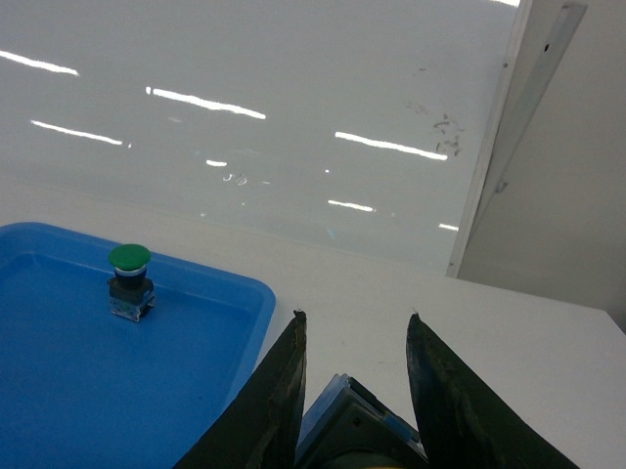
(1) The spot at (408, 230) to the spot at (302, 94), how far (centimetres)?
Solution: ~26.7 centimetres
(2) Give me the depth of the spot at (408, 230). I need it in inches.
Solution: ~24.8 inches
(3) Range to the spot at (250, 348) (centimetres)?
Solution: ~37.9 centimetres
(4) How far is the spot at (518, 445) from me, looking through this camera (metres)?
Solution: ~0.063 metres
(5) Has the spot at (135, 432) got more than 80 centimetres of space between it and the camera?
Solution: no
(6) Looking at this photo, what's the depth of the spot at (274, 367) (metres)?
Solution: ~0.079 metres
